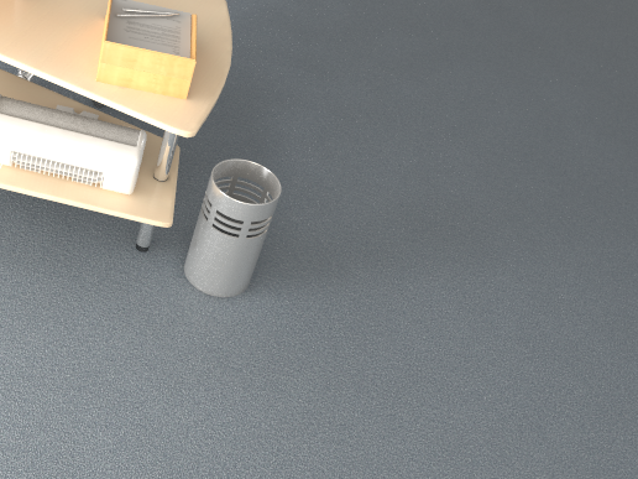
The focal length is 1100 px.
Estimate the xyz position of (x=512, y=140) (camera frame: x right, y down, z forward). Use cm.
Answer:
(79, -41, 452)

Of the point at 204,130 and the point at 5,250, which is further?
the point at 204,130

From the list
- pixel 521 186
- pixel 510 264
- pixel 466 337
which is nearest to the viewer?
pixel 466 337

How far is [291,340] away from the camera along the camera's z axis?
10.7 ft

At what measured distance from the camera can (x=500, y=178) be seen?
4264mm

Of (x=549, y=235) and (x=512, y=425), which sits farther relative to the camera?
(x=549, y=235)

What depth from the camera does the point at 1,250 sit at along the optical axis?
3171mm

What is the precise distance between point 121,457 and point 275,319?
0.72m

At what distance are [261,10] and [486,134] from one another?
1116mm

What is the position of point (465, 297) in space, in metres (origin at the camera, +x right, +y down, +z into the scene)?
(0.48, 0.19, 3.65)

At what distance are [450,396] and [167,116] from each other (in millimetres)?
1246

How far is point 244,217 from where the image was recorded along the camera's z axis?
310 cm

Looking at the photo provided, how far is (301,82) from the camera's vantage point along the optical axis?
438 centimetres

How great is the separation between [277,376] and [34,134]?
96cm

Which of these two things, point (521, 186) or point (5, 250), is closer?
point (5, 250)

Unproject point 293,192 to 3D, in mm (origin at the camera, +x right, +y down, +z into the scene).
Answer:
(-89, -164, 3806)

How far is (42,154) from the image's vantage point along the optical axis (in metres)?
2.96

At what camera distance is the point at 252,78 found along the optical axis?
429 centimetres

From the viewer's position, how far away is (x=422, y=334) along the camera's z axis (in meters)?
3.44

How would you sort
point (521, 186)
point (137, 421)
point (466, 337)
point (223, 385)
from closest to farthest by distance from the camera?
point (137, 421) < point (223, 385) < point (466, 337) < point (521, 186)

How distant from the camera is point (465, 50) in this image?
5015mm

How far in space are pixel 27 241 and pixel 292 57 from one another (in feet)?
5.46

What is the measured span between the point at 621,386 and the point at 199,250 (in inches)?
55.9
